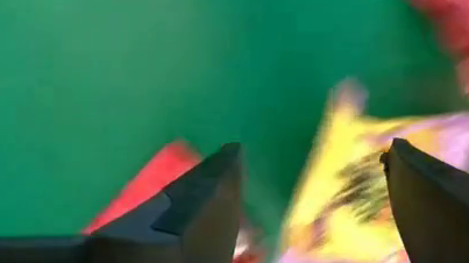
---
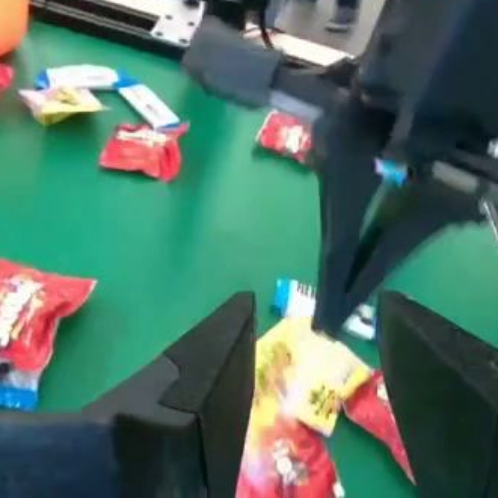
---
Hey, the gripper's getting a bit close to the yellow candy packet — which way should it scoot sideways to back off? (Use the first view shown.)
left
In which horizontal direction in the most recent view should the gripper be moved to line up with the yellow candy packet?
left
